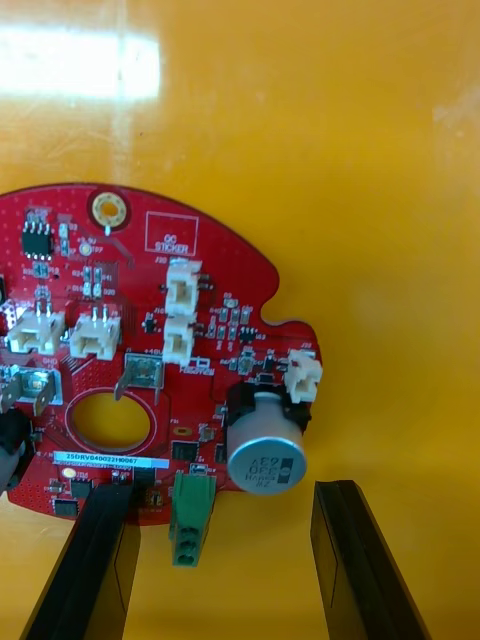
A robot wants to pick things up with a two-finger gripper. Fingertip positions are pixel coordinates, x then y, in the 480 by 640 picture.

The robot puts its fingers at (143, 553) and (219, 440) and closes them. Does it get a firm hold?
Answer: No

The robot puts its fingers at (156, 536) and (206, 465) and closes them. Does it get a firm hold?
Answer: Yes

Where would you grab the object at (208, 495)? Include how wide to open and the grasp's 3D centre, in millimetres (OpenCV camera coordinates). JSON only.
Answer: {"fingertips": [[126, 490], [244, 520]], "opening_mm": 32, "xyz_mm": [-11, 50, 100]}

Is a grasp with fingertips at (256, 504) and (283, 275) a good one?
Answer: Yes

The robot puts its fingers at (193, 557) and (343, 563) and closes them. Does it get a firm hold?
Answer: No

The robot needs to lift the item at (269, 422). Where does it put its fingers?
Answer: [[157, 411], [374, 416]]

